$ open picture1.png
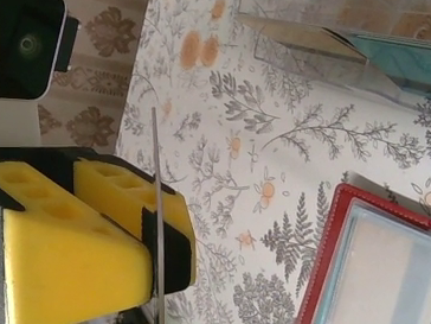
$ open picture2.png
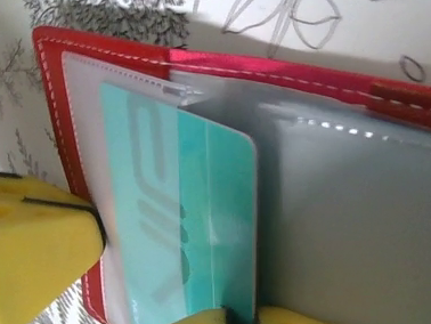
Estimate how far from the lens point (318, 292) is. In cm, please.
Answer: 7.6 centimeters
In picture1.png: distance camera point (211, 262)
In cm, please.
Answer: 40.1 centimeters
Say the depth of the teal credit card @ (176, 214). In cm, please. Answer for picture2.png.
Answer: 9.7 centimeters
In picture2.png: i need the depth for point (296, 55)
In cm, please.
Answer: 7.9 centimeters
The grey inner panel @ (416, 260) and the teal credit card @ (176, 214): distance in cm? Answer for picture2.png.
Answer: 5.1 centimeters
